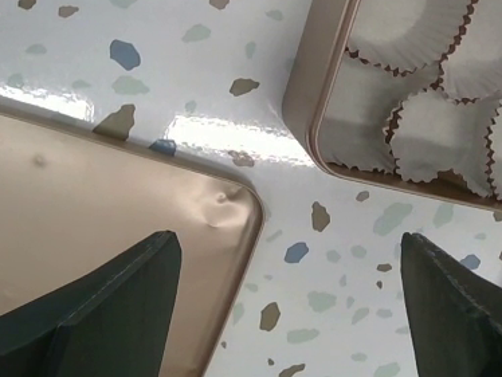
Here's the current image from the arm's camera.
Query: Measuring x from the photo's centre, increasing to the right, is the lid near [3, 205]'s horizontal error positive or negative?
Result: negative
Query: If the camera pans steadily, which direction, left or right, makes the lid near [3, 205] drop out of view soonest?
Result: right
